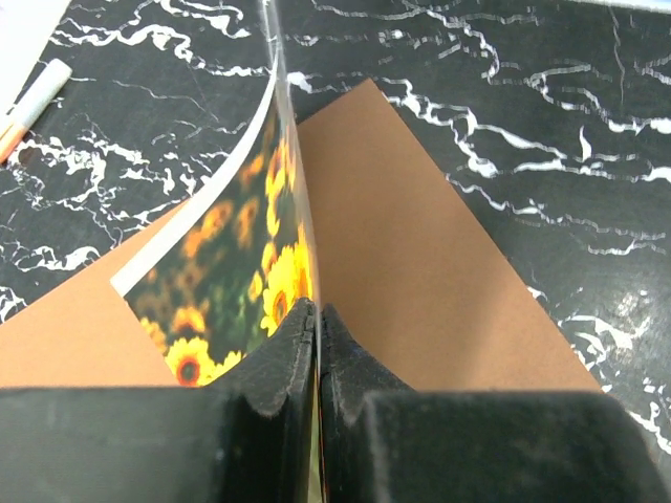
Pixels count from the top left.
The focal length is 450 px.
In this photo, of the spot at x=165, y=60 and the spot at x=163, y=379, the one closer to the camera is the spot at x=163, y=379.
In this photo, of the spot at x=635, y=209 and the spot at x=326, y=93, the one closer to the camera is the spot at x=635, y=209.
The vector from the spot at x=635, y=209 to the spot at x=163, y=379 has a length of 33.6 centimetres.
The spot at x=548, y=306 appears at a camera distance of 27.8 centimetres.
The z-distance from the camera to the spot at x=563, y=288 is 27.8 centimetres.
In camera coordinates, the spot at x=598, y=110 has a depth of 30.2 centimetres.
